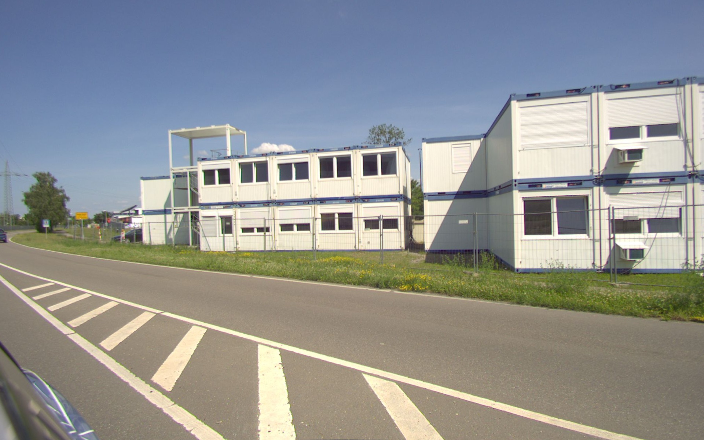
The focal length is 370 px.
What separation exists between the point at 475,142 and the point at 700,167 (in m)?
8.45

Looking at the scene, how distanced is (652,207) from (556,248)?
9.29 ft

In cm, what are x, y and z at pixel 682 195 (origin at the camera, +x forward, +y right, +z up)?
(1061, 975, 64)

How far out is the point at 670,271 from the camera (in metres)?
10.7

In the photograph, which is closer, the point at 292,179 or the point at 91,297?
the point at 91,297

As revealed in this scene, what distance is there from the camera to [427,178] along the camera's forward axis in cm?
1820

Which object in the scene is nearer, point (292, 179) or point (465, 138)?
point (465, 138)

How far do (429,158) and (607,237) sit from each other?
28.7ft

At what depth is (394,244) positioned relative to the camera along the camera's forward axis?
19230mm

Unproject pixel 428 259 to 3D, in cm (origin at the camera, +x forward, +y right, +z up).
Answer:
(1653, 368, -176)

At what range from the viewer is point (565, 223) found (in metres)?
16.6

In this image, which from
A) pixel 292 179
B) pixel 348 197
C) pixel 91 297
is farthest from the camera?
pixel 292 179

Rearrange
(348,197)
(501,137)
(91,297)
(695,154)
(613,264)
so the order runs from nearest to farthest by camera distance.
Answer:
1. (91,297)
2. (613,264)
3. (695,154)
4. (501,137)
5. (348,197)

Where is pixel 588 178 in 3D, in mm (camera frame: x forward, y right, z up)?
(11199, 7412, 1186)

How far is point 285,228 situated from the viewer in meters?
22.0

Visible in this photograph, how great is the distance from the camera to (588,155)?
440 inches

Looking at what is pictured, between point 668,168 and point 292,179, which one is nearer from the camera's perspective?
point 668,168

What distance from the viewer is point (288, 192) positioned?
2063cm

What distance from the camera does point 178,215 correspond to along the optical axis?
1157 inches

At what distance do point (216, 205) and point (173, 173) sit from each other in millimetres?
7137

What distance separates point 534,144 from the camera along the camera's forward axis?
454 inches

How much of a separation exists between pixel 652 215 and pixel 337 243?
13293 millimetres

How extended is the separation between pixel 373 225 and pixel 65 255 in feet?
57.8
